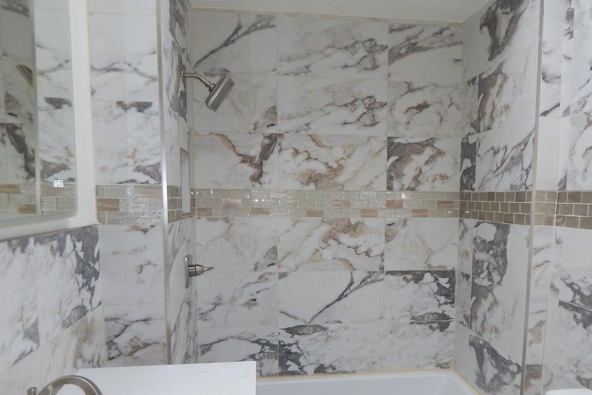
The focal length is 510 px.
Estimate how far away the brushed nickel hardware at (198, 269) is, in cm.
245.6
